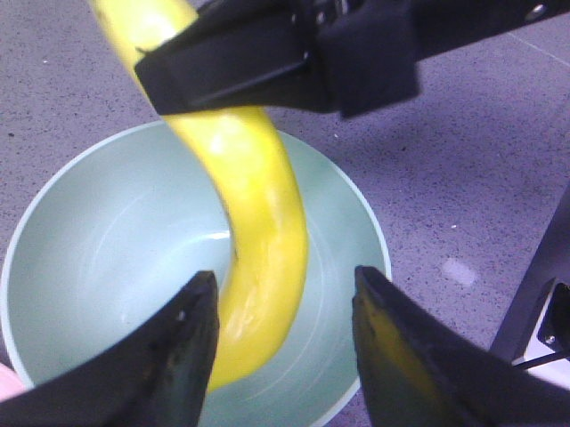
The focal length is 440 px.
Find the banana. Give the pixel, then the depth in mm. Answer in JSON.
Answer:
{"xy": [263, 241], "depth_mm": 167}

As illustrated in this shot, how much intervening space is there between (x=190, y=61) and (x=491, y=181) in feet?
1.26

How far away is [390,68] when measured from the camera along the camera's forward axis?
110 millimetres

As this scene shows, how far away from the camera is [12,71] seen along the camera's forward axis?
40.5cm

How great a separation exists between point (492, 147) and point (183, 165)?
337mm

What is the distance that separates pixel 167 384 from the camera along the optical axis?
67 mm

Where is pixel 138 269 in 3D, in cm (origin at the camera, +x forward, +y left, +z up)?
(29.8, 9.9, -4.9)

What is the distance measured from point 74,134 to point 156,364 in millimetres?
358

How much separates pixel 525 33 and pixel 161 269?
585 mm

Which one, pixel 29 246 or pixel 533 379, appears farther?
pixel 29 246

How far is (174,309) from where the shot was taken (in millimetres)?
88

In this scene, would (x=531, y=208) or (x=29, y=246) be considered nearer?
(x=29, y=246)

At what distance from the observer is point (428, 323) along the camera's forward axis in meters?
0.08

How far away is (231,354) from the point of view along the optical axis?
6.77 inches

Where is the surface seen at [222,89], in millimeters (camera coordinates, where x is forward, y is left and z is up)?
(140, 20, 34)

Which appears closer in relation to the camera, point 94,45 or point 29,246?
point 29,246

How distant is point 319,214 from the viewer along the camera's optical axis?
0.960 feet

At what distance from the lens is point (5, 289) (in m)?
0.20
